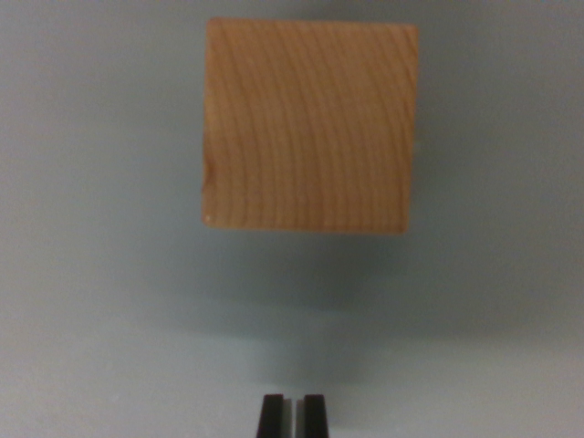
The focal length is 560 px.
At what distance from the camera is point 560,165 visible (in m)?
0.16

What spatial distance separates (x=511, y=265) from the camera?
0.525 ft

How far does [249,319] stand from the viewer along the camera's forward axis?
16.1 centimetres

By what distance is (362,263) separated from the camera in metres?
0.16

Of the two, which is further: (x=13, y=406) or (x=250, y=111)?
(x=13, y=406)

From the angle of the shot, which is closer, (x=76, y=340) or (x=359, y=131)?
(x=359, y=131)

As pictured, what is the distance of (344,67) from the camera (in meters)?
0.12

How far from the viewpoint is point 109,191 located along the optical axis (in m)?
0.16

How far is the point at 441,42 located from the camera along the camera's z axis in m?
0.16

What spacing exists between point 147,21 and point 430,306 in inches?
4.44

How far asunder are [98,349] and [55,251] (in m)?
0.03

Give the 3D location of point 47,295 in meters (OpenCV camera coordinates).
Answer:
(-0.071, 0.020, 0.160)

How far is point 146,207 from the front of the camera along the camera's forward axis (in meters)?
0.16

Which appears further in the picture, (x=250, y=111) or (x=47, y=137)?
(x=47, y=137)

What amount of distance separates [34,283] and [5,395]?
0.03m

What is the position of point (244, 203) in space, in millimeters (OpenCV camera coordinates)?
(-11, -5, 117)

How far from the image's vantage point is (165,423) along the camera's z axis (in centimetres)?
16.2

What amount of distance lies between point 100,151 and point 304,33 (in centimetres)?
7.3

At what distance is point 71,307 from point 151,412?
0.04 m

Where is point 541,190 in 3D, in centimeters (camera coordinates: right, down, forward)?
(6.9, -1.0, 15.9)

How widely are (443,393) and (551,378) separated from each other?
3.1cm
